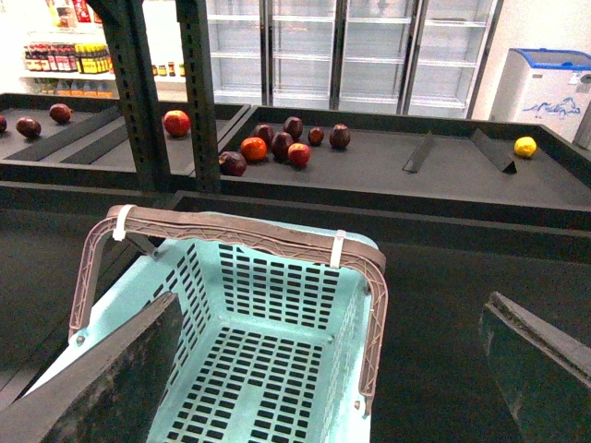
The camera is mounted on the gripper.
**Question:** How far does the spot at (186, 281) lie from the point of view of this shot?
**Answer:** ~531 millimetres

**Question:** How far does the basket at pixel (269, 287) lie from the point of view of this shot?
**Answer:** ~585 millimetres

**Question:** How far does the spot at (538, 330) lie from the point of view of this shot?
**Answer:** ~82 millimetres

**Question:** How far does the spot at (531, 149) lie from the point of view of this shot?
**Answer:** ~1318 millimetres

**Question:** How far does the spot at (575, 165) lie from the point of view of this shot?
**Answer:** ~1204 millimetres

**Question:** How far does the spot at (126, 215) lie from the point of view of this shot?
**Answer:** ~350 millimetres

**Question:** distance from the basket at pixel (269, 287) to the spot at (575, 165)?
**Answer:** ~1185 millimetres

